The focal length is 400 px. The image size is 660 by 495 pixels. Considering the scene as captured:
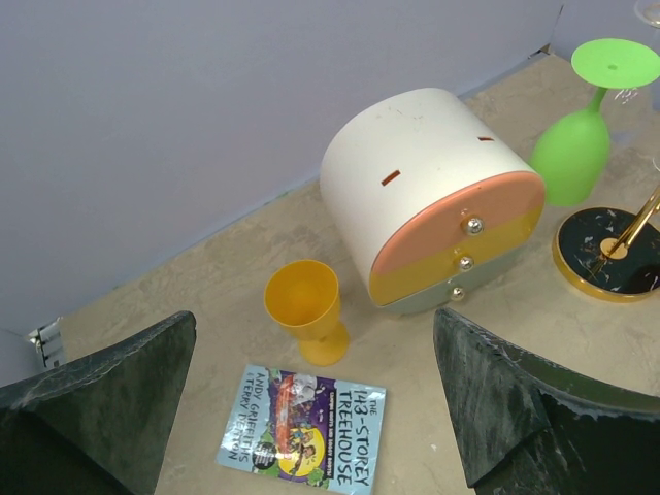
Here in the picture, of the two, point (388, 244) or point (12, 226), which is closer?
point (388, 244)

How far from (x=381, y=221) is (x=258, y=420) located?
1.018 feet

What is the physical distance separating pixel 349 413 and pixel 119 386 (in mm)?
460

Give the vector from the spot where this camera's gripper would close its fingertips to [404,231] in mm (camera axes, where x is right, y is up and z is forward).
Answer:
(77, 44, 247)

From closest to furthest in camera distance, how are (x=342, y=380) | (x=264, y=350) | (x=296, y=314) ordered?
(x=296, y=314) → (x=342, y=380) → (x=264, y=350)

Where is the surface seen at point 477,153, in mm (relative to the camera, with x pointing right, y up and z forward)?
(148, 101, 413)

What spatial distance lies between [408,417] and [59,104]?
1.886 feet

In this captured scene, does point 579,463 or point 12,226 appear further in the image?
point 12,226

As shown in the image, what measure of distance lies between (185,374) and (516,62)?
972 mm

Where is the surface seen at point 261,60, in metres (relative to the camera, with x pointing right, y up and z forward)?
(-0.104, 0.269, 0.562)

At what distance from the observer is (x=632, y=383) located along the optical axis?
1.658ft

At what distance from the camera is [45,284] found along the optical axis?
0.619 m

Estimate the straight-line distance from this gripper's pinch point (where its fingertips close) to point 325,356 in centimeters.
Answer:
44.2

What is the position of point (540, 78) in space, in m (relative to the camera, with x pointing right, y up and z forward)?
(0.427, 0.357, 0.823)

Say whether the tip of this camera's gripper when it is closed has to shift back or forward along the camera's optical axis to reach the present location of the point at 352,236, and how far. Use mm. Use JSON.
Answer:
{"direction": "forward", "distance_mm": 325}

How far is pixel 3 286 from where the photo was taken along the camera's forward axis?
1.915 ft

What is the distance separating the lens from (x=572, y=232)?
60.6 centimetres

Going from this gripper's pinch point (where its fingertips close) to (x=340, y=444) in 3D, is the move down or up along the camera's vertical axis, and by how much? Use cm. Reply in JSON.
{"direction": "down", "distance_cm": 21.5}

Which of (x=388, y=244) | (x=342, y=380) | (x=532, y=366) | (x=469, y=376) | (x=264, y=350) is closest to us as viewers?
(x=532, y=366)

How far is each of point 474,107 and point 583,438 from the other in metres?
0.844

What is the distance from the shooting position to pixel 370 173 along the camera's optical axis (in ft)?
1.440

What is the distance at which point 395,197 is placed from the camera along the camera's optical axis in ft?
1.345

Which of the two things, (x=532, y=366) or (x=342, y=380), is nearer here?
(x=532, y=366)

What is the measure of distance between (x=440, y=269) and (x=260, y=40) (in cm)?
38.9

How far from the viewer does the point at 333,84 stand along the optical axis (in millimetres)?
655

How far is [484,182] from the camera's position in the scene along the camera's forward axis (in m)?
0.389

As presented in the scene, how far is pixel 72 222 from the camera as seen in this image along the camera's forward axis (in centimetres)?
57.3
